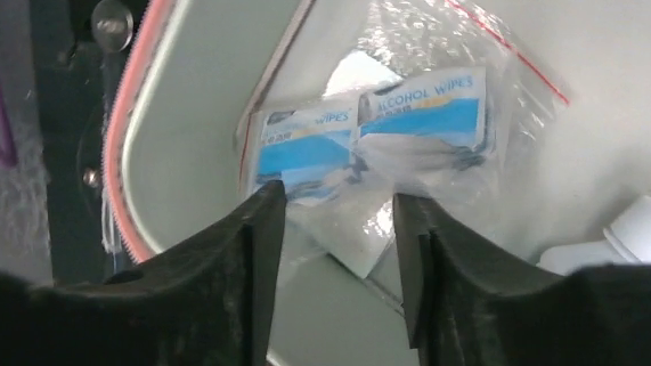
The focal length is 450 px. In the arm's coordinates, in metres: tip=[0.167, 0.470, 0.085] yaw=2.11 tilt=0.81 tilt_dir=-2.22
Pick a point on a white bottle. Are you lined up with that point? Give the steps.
White bottle: pixel (648, 233)
Going straight down, the gripper lands at: (367, 168)
Error right in the picture ≈ 0.096 m
Error up in the picture ≈ -0.013 m
Picture right, in the arm's axes = (cos(yaw), sin(yaw)) = (cos(2.11), sin(2.11)) = (-0.513, 0.858)
Picture up, in the arm's axes = (-sin(yaw), cos(yaw)) = (-0.858, -0.513)
Move = error right × picture right + error up × picture up = 0.096 × (-0.513, 0.858) + (-0.013) × (-0.858, -0.513) = (-0.038, 0.089) m
New position = tip + move = (0.167, 0.470) + (-0.038, 0.089) = (0.129, 0.559) m
Distance to move = √((-0.038)² + 0.089²) = 0.097 m
Lined up (within 0.02 m)? 0.097 ≥ 0.02, so no
